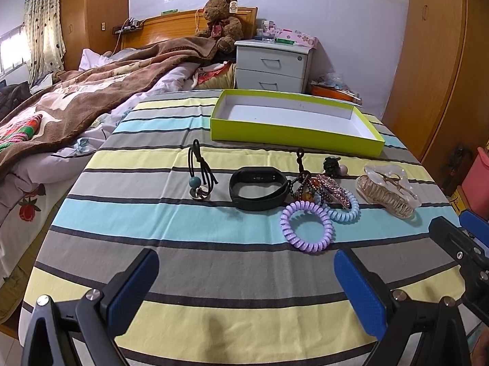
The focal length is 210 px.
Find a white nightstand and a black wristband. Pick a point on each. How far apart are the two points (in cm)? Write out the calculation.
White nightstand: at (267, 65), depth ≈ 99.3 cm
Black wristband: at (248, 174), depth ≈ 23.6 cm
Offset in the image plane ≈ 66.0 cm
Depth offset = 99.3 − 23.6 = 75.7 cm
Total distance = √(offset in the image plane² + depth offset²) = √(66.0² + 75.7²) = 100.4 cm
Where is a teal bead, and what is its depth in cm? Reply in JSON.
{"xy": [195, 181], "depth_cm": 21.9}
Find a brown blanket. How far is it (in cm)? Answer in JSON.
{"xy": [132, 78], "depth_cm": 81.5}
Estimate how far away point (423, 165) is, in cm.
65.3
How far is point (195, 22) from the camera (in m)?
1.263
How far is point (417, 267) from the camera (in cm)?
15.9
